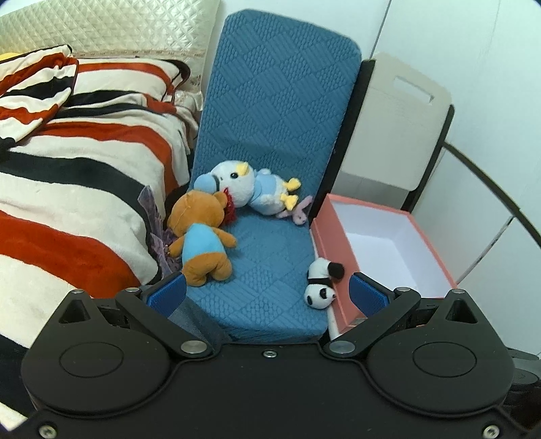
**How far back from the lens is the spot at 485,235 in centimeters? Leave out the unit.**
50.1

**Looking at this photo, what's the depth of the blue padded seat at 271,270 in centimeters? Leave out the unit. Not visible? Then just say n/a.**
58.0

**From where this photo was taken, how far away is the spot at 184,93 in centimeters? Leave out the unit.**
98.8

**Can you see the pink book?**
no

